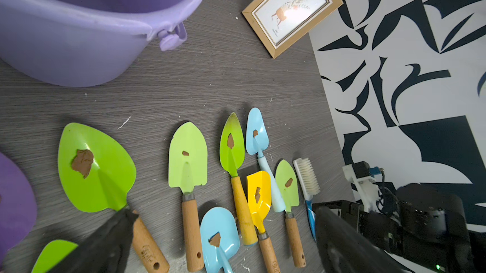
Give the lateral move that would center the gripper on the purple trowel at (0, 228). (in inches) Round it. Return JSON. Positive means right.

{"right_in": -8}

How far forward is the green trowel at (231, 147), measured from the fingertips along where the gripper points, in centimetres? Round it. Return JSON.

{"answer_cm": 23}

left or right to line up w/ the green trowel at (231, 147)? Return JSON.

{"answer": "right"}

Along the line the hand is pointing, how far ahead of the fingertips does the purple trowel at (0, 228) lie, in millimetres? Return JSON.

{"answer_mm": 46}

